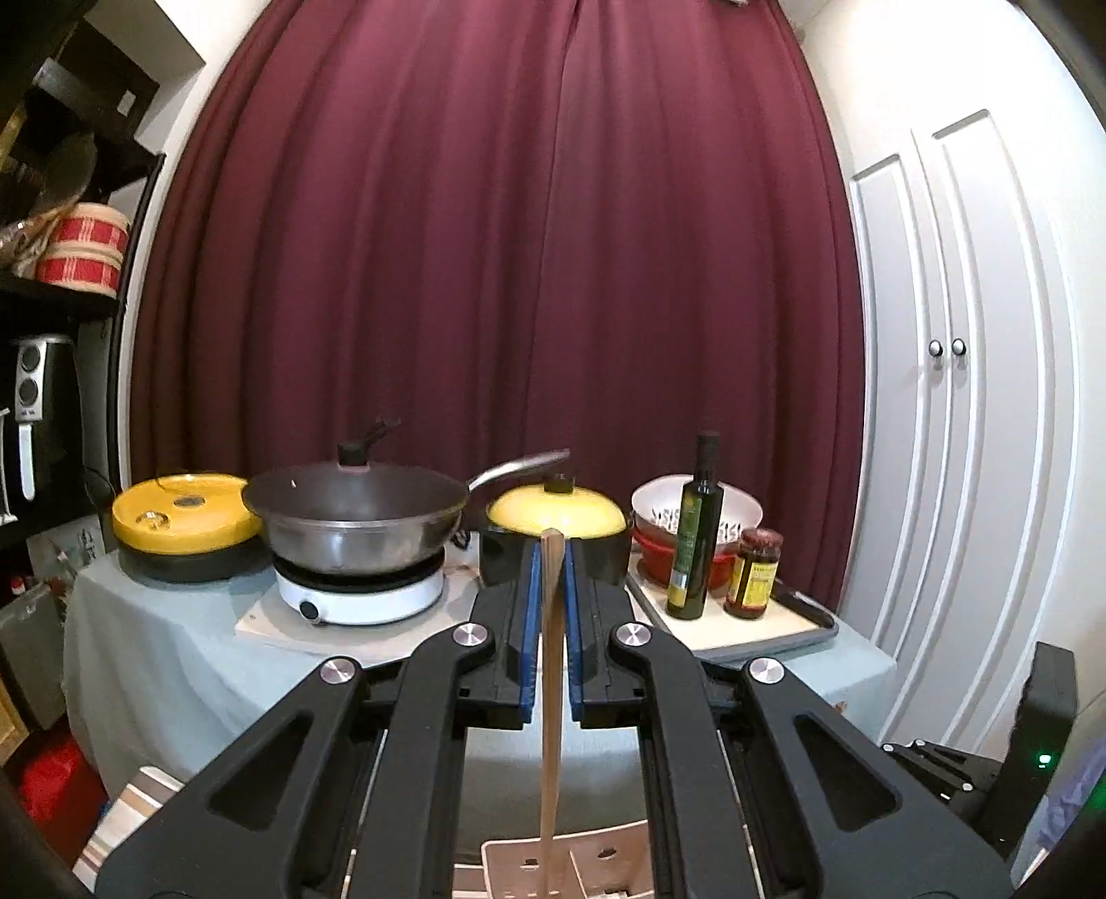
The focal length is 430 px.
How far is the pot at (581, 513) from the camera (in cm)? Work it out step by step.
True size ≈ 20.4 cm
Edge pixels: (480, 530), (631, 530)
Size in the image = 631 − 480 = 151 px
Depth = focal length × true size ÷ size in the image = 430 × 20.4 ÷ 151 = 58.1 cm
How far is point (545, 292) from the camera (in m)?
0.835
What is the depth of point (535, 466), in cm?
71.1
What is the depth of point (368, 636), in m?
0.473
